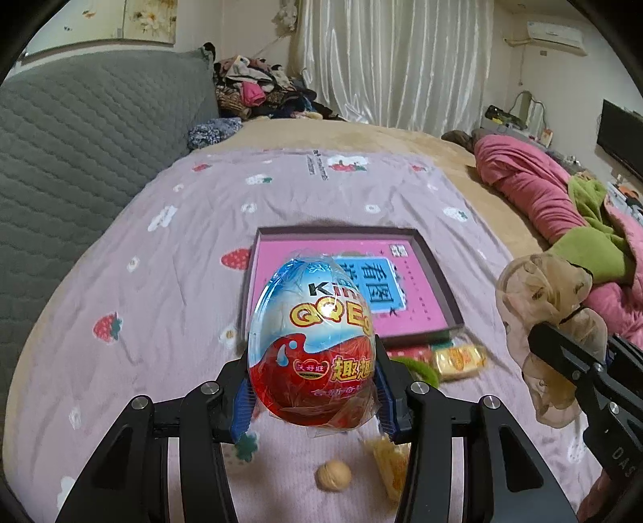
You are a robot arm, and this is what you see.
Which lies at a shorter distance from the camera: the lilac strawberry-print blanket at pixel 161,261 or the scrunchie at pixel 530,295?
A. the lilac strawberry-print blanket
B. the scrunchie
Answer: B
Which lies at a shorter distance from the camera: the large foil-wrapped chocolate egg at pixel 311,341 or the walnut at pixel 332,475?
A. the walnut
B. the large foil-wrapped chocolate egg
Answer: B
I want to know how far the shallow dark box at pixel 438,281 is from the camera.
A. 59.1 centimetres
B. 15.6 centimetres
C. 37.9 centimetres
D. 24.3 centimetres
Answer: C
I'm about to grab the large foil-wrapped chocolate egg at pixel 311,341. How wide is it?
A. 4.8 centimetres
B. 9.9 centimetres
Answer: A
